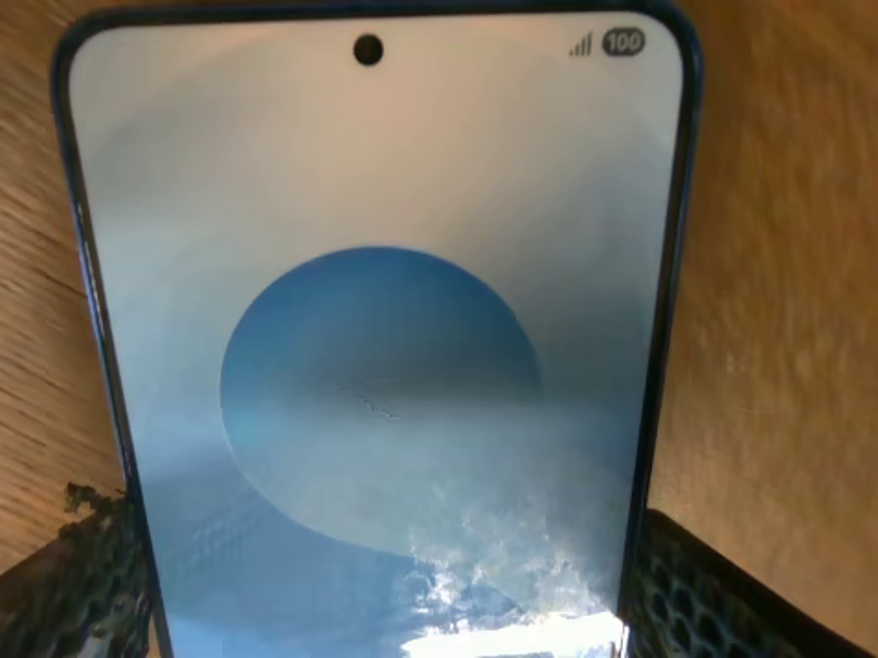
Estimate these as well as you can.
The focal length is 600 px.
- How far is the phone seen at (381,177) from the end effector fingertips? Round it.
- 2in
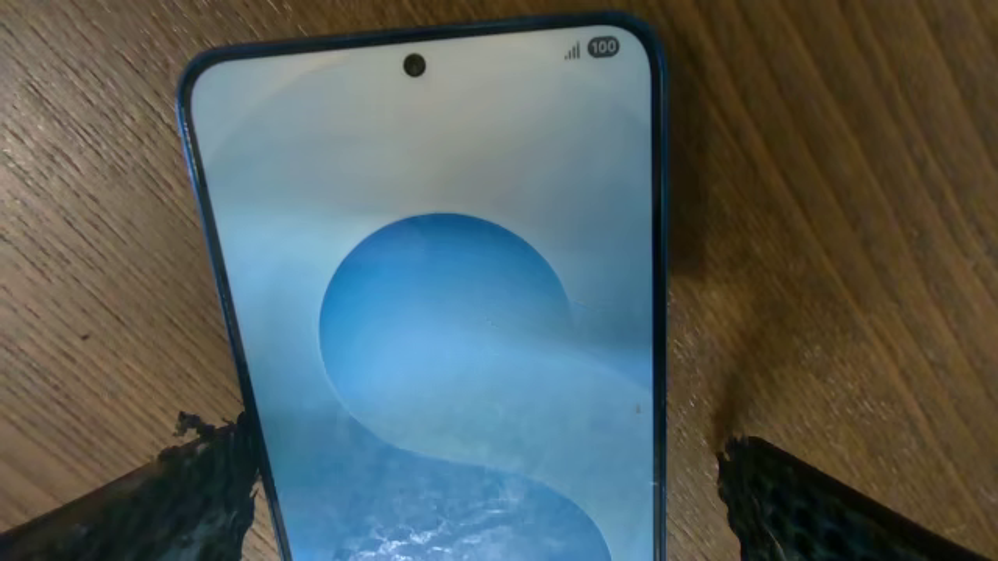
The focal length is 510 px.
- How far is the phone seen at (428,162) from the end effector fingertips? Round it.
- 2in
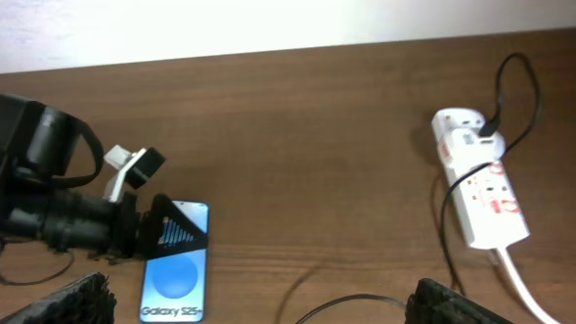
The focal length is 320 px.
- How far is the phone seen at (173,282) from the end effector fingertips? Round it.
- 14in
